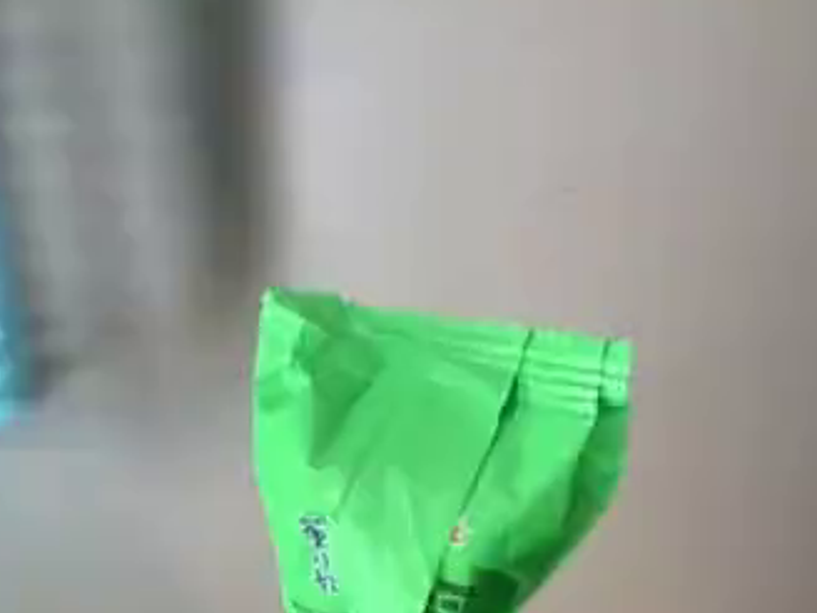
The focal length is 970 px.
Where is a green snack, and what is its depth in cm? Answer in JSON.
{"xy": [439, 459], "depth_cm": 13.5}
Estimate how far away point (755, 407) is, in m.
0.32
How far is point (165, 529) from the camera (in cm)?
43.5
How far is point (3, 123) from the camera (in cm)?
35.2
